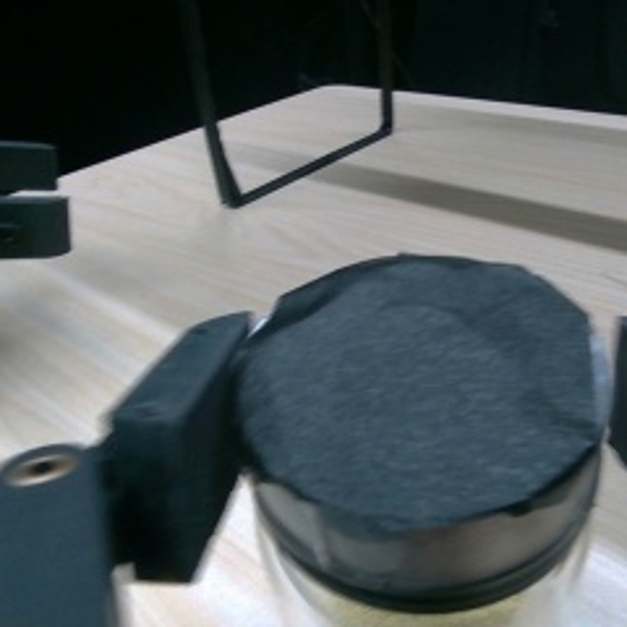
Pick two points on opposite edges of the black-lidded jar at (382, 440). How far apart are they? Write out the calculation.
True size ≈ 3.8 cm
Endpoints: (244, 440), (599, 440)
Apparent size = 599 − 244 = 355 px
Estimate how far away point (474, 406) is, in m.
0.075
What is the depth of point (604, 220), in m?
0.354
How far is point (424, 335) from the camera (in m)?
0.087
